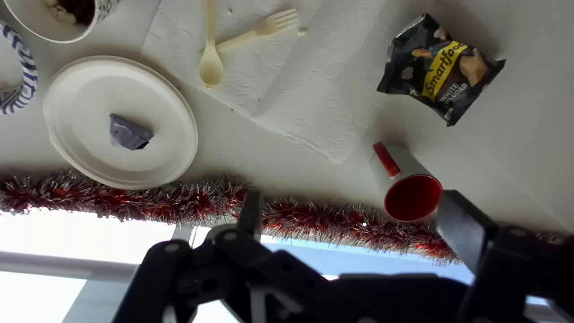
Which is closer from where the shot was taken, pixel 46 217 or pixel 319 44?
pixel 319 44

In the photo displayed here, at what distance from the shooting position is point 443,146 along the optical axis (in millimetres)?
577

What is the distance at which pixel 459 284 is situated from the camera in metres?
0.092

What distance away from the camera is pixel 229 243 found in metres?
0.112

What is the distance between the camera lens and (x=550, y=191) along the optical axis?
642mm

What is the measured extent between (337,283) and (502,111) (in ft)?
1.912

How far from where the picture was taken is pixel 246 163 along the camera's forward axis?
575 mm

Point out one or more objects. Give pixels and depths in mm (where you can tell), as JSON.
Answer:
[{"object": "paper cup", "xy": [106, 6]}, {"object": "white plate", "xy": [80, 101], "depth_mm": 501}, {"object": "small grey wrapper", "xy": [129, 132], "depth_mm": 514}, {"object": "bowl", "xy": [24, 72], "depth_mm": 442}, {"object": "white mug", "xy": [404, 161], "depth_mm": 508}, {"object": "table", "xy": [530, 114], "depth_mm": 550}]

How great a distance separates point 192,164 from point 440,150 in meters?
0.435

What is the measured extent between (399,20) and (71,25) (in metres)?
0.417

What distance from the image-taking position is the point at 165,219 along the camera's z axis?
0.579 m

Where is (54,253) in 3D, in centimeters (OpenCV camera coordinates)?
(-46.8, 17.9, 65.6)

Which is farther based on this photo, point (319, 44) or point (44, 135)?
point (44, 135)

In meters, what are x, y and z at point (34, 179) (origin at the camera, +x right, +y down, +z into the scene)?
(-0.440, 0.027, 0.570)

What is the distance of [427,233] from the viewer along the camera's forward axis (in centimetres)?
65.9

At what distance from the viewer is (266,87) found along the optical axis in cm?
50.3

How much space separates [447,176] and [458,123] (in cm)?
10.9

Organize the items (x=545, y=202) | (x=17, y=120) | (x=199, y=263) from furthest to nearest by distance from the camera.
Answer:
(x=545, y=202) → (x=17, y=120) → (x=199, y=263)
